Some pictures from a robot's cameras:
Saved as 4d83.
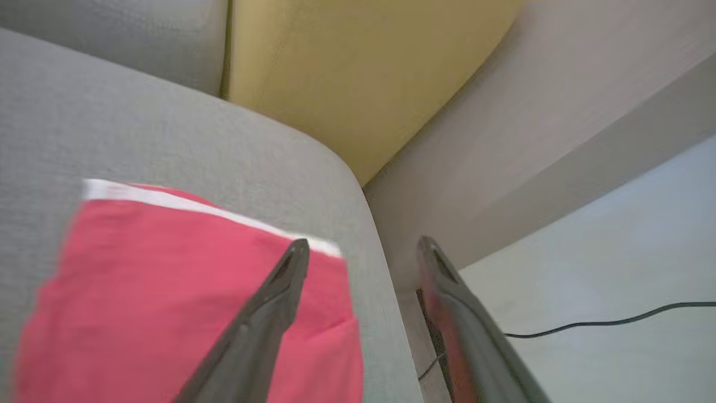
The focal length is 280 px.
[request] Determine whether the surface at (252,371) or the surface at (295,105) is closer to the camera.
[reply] surface at (252,371)
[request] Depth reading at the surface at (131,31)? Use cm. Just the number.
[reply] 32.8
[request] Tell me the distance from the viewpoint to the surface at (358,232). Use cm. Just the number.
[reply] 30.7
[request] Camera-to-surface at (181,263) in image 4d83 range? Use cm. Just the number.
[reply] 18.0
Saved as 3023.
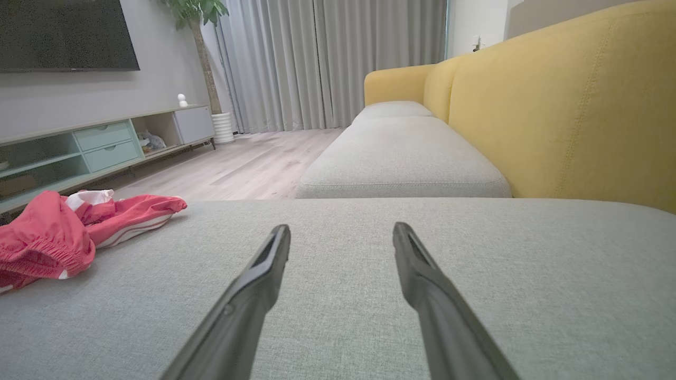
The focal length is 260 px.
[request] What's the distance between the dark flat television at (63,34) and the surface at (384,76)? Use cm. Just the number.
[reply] 268.3
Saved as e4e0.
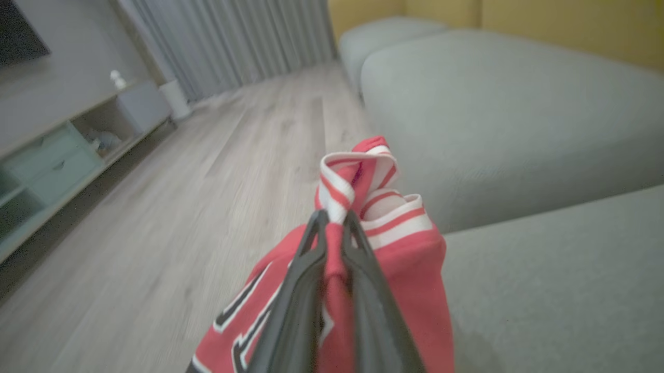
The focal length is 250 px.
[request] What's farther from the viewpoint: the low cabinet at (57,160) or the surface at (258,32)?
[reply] surface at (258,32)
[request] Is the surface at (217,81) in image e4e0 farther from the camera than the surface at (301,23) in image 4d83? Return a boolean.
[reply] true
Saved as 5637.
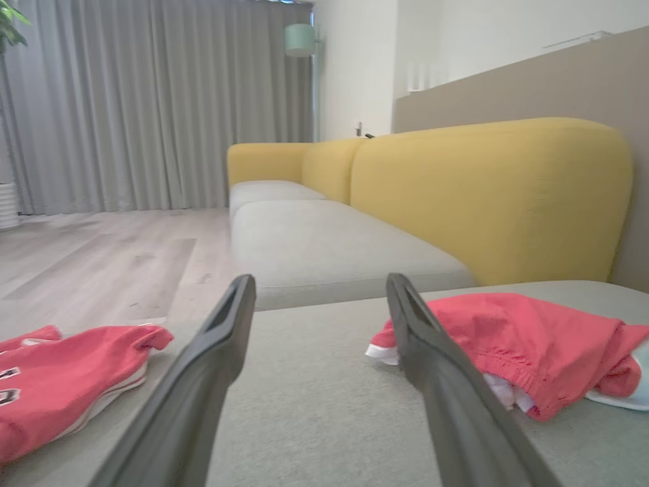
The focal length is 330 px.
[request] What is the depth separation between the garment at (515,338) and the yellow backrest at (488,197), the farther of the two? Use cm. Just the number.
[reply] 55.3
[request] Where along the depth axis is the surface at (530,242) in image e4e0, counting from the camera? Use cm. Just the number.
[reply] 26.2
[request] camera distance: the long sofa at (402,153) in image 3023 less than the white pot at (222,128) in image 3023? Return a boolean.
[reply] true
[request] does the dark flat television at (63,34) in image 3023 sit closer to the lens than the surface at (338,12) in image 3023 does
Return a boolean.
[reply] true
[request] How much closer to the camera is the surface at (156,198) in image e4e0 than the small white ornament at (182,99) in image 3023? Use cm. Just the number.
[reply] 138.3
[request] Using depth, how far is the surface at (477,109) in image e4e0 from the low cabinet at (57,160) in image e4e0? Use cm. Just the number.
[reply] 206.3
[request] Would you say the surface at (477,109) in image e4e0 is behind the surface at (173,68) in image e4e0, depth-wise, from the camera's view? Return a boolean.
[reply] false
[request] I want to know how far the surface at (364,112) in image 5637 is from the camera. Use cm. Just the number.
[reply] 237.8
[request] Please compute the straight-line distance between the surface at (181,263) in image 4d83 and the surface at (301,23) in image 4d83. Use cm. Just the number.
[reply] 31.0
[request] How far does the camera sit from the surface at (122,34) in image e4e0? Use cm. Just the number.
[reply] 243.4
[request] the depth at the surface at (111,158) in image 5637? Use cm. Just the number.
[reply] 332.4
